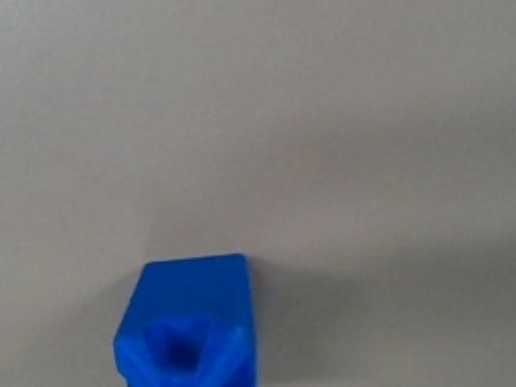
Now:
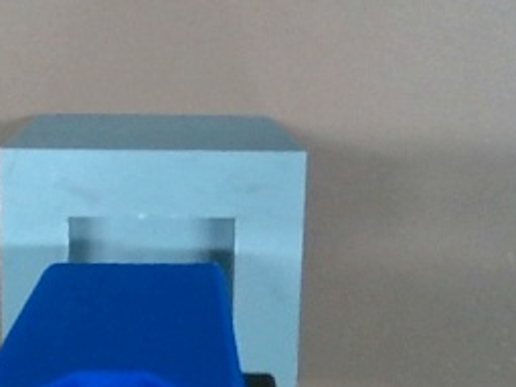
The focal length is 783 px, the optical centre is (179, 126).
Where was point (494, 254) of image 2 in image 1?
out of view
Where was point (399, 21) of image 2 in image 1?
out of view
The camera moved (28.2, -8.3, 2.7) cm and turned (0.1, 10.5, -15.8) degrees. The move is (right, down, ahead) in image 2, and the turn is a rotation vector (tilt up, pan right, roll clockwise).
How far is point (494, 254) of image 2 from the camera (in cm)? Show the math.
Match in image 1: out of view, so can't triangulate
Depth ~ 32.1 cm
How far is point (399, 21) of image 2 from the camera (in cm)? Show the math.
Match in image 1: out of view, so can't triangulate
Depth ~ 30.5 cm
